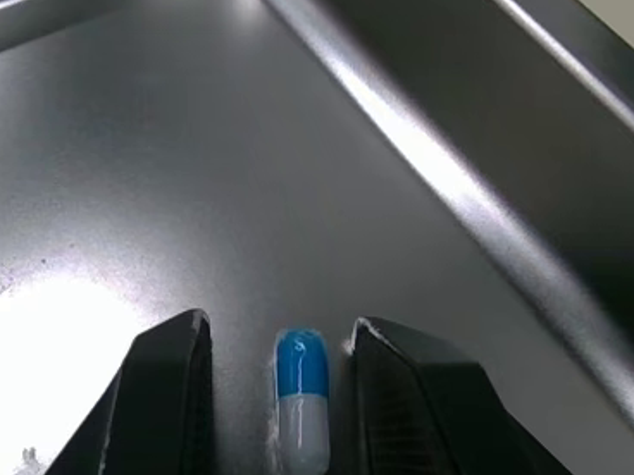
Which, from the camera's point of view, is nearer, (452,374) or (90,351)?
(452,374)

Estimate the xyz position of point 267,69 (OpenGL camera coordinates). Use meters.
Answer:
(-0.010, 0.033, -0.135)

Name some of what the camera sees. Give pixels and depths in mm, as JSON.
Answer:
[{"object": "blue-white capsule", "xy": [300, 410], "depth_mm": 96}]

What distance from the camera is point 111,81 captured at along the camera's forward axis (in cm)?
12.8

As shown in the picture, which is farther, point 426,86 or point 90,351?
point 426,86

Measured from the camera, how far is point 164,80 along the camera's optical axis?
0.427 feet

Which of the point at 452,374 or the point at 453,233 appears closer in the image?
the point at 452,374

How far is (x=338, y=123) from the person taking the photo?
0.428 ft

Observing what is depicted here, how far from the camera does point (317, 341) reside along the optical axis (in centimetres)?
10.3

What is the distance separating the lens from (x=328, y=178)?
0.124 metres

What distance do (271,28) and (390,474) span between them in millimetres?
94

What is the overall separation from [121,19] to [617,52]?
3.56 inches

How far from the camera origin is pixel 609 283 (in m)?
0.111

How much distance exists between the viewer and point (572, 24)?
0.114 m

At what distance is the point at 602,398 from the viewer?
0.359ft

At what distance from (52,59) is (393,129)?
0.221 ft

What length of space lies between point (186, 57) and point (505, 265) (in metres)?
0.072

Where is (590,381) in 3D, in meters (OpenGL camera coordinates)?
(0.043, -0.023, -0.111)
